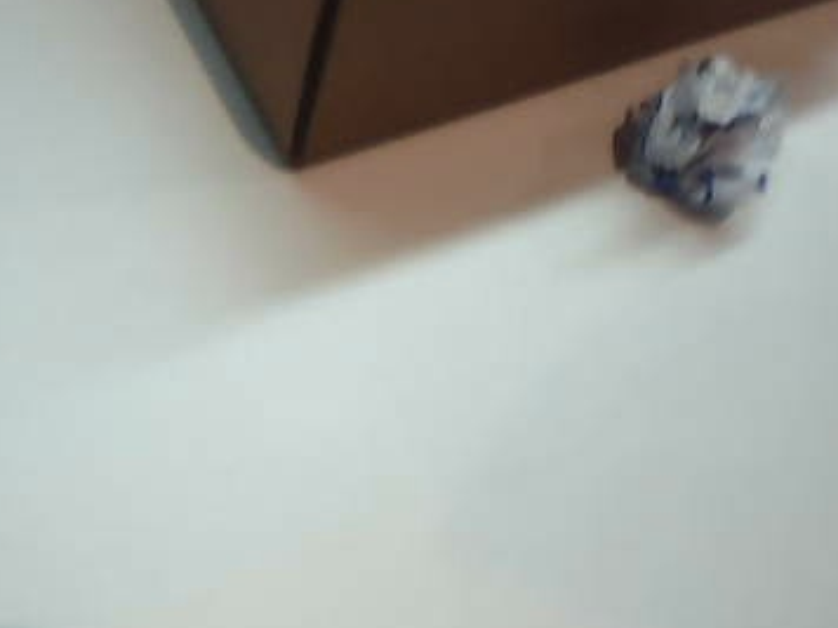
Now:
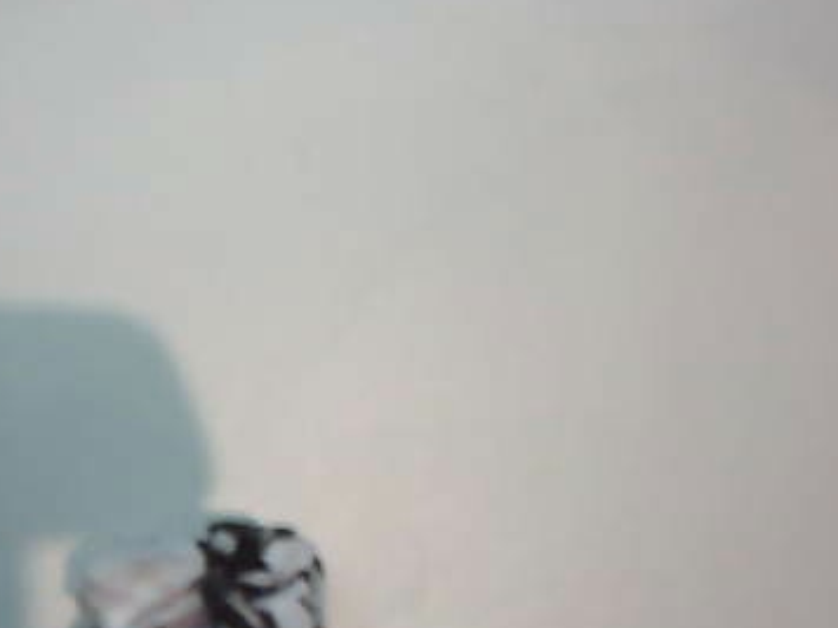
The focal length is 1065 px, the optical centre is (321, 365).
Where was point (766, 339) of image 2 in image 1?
[509, 591]
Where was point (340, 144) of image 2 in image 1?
[248, 472]
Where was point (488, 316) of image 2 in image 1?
[335, 575]
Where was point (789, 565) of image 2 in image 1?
out of view
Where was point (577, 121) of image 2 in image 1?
[392, 458]
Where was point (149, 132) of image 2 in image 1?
[137, 465]
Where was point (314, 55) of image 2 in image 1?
[235, 420]
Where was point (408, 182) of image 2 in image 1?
[289, 494]
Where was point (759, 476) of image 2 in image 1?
out of view
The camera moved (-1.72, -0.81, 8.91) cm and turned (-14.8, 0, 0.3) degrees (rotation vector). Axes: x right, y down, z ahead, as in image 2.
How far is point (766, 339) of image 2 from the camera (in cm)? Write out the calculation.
Same point in image 1: (509, 591)
Lens distortion: small
Corrected for the turn = (509, 591) rotated by (14.8, 0, -0.3) degrees = (506, 312)
Parallax in x = 506 - 766 = -260 px
Pixels from centre = 506 - 321 = 185 px
Depth = (focal length * move right - pixels from centre * move ahead) / parallax = (1065 * (-1.72) - 185 * 8.91) / (-260) = (-1831.8 - 1648.35) / (-260) = -3480.15 / (-260) = 13.4 cm
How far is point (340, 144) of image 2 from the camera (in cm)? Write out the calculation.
Same point in image 1: (248, 472)
Lens distortion: small
Corrected for the turn = (248, 472) rotated by (14.8, 0, -0.3) degrees = (247, 196)
Parallax in x = 247 - 340 = -93 px
Pixels from centre = 247 - 321 = -74 px
Depth = (focal length * move right - pixels from centre * move ahead) / parallax = (1065 * (-1.72) - (-74) * 8.91) / (-93) = (-1831.8 - (-659.34)) / (-93) = -1172.46 / (-93) = 12.6 cm
